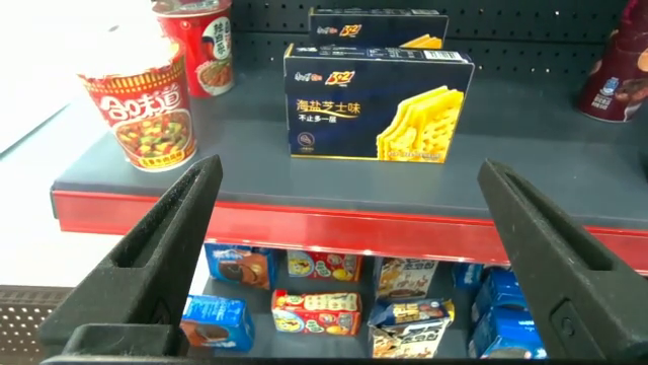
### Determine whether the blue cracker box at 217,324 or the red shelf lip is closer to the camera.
red shelf lip

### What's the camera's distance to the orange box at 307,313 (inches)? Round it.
23

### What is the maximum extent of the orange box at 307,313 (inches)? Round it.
6

